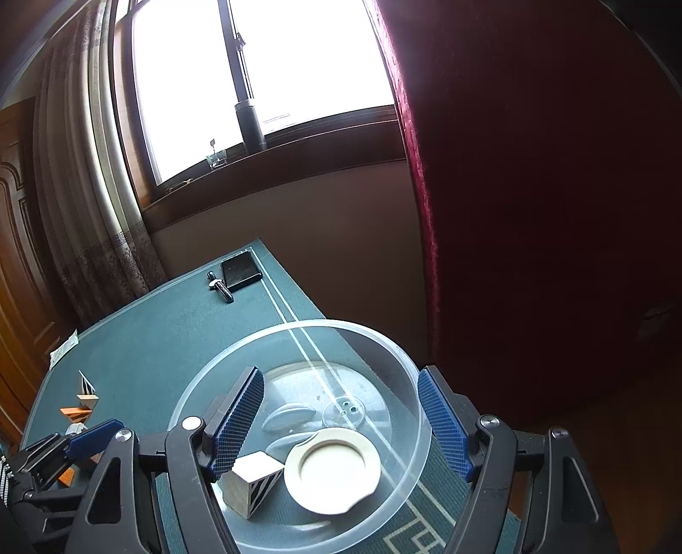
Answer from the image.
pixel <337, 478>-to-pixel <166, 160> depth gap - 63 centimeters
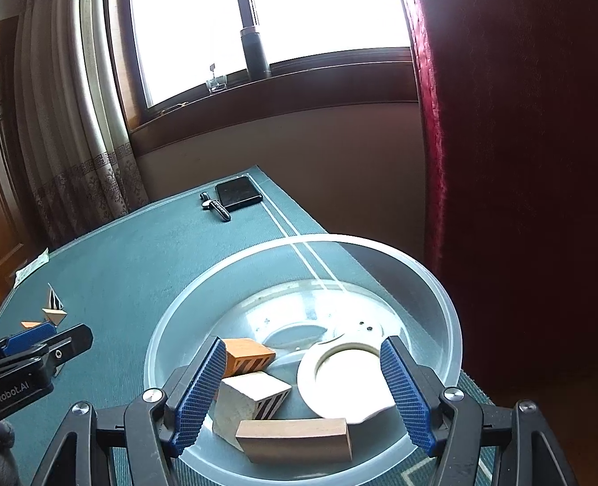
pixel <487, 143>-to-pixel <296, 37> depth gap - 34 centimeters
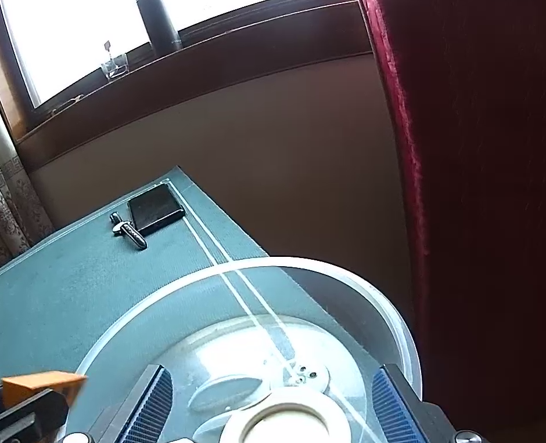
pixel <15, 349>-to-pixel <479, 110> depth gap - 6 centimeters
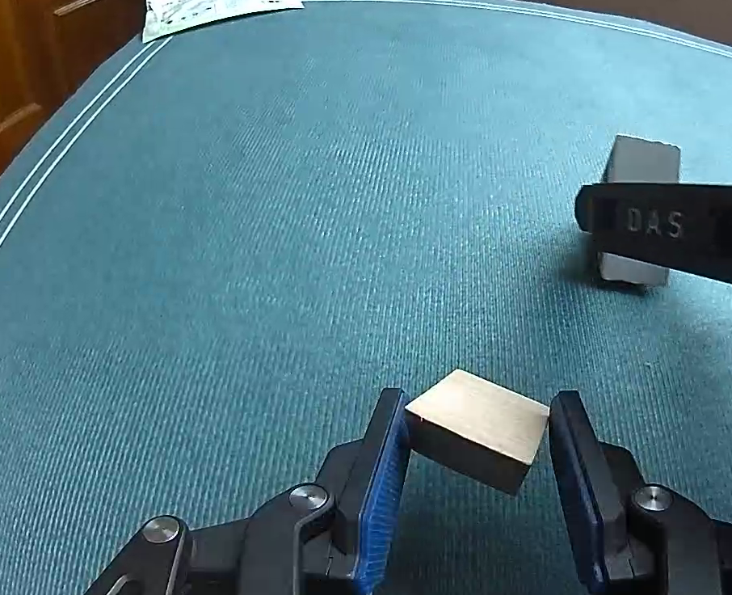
pixel <300, 371>-to-pixel <239, 82> depth gap - 13 centimeters
